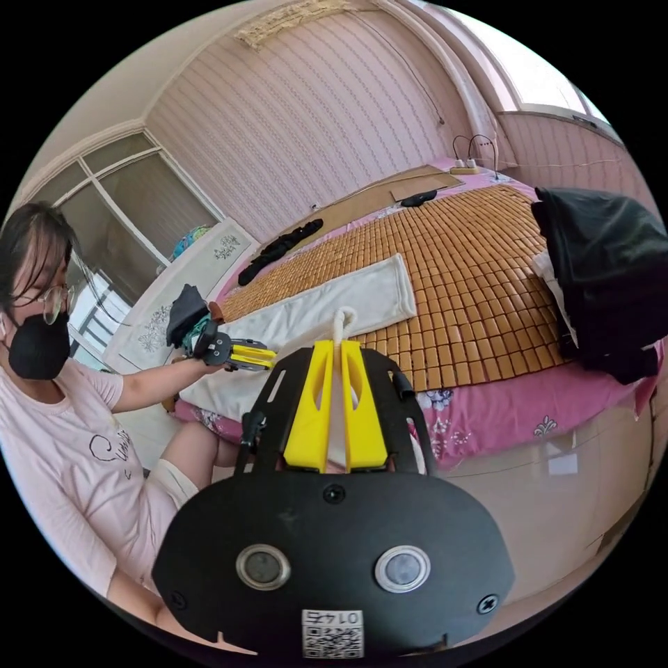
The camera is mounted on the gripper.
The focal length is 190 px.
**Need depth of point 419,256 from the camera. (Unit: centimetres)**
approximately 48.5 cm

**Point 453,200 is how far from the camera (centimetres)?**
approximately 59.1 cm

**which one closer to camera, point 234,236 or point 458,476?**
point 458,476

